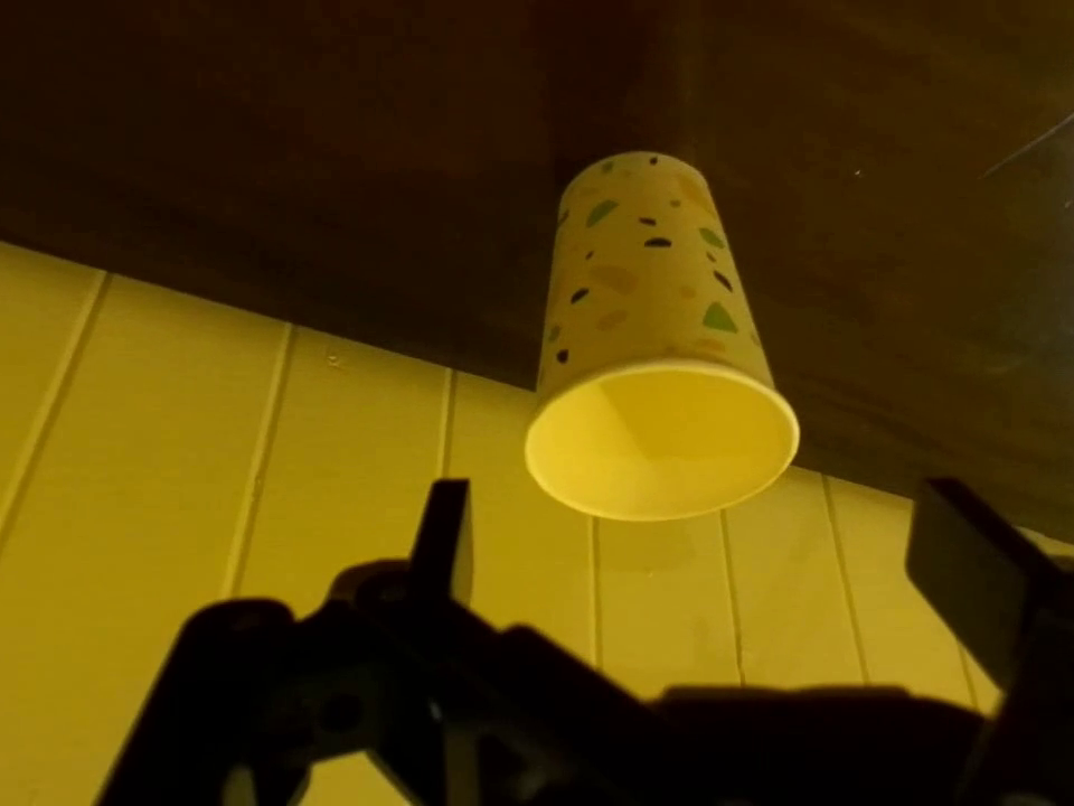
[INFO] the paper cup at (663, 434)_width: 0.070 m
